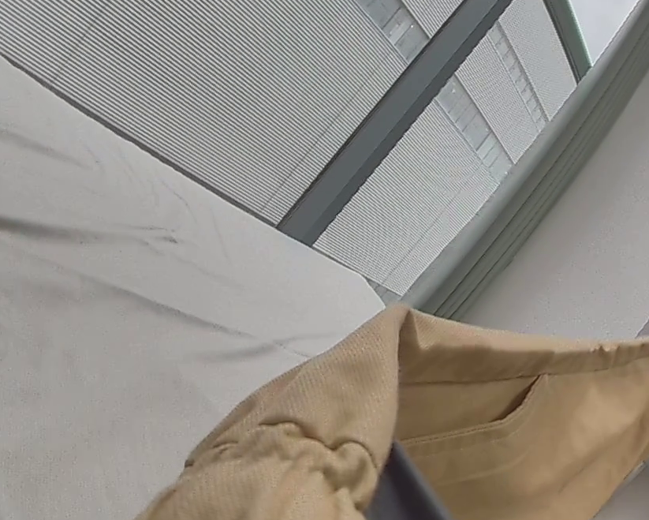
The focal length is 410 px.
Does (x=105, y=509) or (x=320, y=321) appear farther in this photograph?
(x=320, y=321)

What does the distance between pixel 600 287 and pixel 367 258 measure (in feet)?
3.75

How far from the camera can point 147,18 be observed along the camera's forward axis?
3.197ft

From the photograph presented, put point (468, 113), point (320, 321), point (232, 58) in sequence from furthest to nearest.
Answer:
1. point (468, 113)
2. point (232, 58)
3. point (320, 321)

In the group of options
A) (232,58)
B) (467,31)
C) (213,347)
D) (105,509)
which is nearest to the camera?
(105,509)

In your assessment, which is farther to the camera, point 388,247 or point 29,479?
point 388,247

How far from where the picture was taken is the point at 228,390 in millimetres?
541

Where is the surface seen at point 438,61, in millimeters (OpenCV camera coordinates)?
(436, -741, 1391)

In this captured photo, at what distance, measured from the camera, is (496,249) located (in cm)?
194.8

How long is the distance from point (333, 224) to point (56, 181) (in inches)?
44.13

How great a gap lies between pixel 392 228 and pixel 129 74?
1.20 m

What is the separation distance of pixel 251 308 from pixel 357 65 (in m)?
1.02

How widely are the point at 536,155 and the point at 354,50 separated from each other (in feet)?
3.46

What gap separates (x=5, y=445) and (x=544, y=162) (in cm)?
211.6

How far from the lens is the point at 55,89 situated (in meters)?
0.96

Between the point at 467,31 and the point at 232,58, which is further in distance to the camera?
the point at 467,31

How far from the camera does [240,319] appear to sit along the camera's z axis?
71.6 cm

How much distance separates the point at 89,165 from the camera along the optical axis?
734mm

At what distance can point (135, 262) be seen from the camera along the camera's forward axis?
23.85 inches

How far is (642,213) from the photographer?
1694 millimetres

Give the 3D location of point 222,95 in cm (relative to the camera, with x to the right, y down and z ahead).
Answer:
(-32.9, -51.9, 121.3)

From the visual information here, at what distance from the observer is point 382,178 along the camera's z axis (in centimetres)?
158.5

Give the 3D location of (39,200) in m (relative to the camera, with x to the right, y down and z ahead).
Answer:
(-0.421, -0.074, 0.521)
